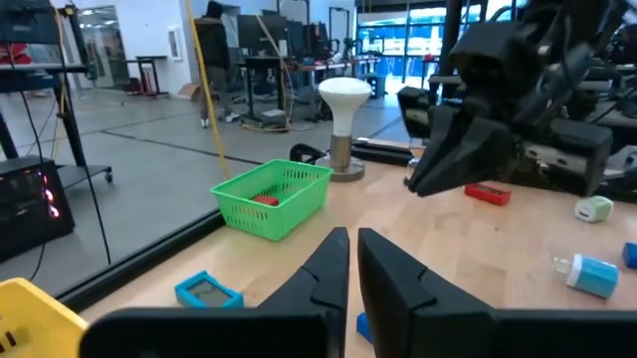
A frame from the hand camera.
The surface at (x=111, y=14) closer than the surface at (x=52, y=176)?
No
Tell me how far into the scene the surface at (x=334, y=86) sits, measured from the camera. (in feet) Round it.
~2 feet
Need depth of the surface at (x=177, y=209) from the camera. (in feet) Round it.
~7 feet
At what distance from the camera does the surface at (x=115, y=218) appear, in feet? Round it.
~7 feet
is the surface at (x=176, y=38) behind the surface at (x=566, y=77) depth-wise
Yes
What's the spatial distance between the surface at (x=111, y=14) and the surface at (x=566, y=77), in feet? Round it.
~22 feet
